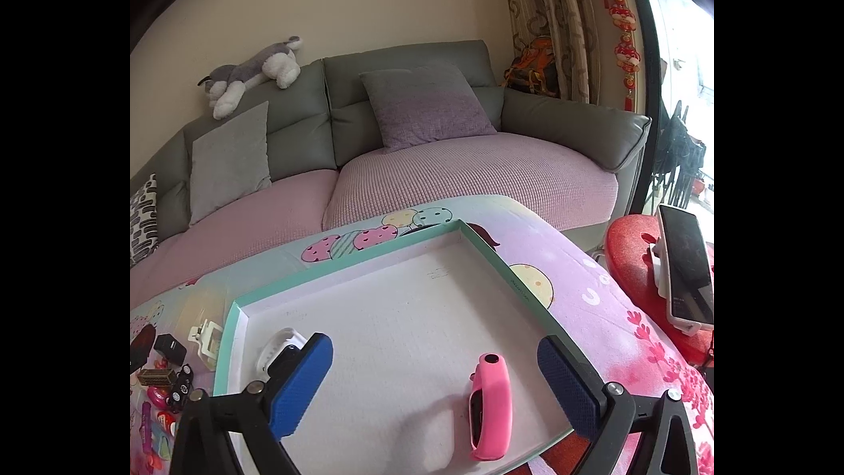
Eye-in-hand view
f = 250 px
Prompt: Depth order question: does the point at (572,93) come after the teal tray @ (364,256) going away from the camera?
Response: yes

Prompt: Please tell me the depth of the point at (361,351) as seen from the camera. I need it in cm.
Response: 18.8 centimeters

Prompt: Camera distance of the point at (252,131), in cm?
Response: 70.8 centimeters

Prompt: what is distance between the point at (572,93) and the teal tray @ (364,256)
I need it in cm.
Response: 117.0 centimeters

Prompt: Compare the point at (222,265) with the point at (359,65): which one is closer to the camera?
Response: the point at (222,265)

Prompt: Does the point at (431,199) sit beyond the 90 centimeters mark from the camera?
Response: no

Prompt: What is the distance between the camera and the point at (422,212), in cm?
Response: 37.4 centimeters

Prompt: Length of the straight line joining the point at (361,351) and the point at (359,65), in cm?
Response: 107.0 centimeters

